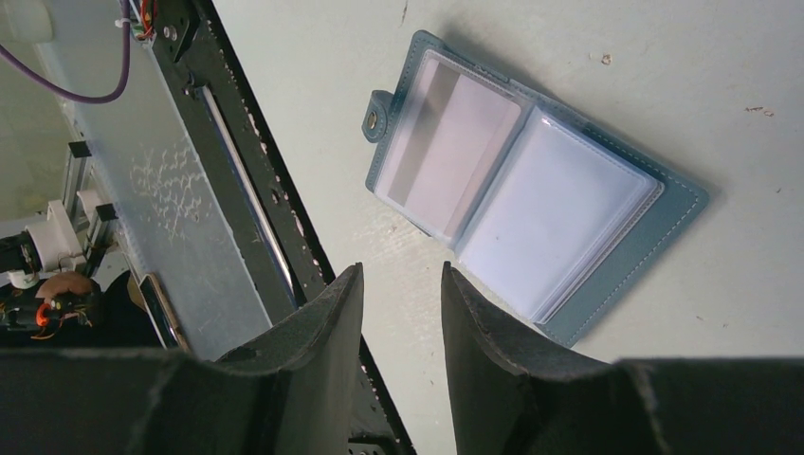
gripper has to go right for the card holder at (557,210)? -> Yes
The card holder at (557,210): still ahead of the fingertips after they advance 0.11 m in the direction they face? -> No
